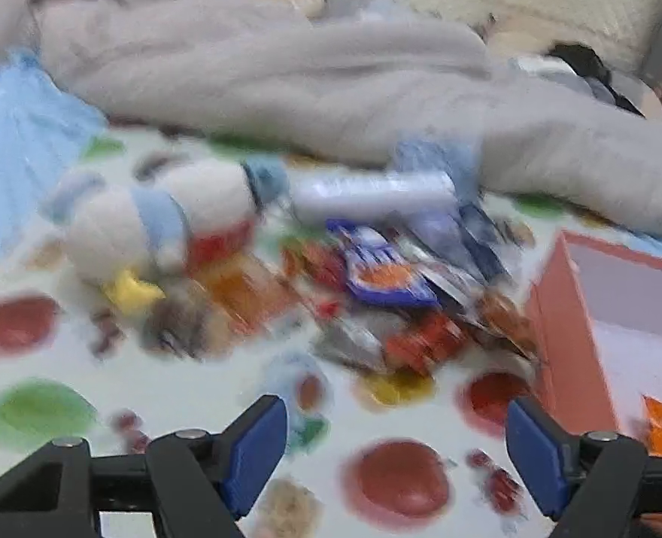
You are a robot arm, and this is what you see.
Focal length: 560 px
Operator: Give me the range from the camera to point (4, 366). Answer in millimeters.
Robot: ~460 millimeters
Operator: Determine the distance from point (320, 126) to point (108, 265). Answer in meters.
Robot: ~0.444 meters
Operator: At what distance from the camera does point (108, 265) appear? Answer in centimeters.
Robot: ~52.1 centimeters
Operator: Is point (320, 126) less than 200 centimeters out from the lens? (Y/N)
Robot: Y
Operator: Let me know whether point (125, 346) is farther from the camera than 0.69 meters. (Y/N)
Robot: N
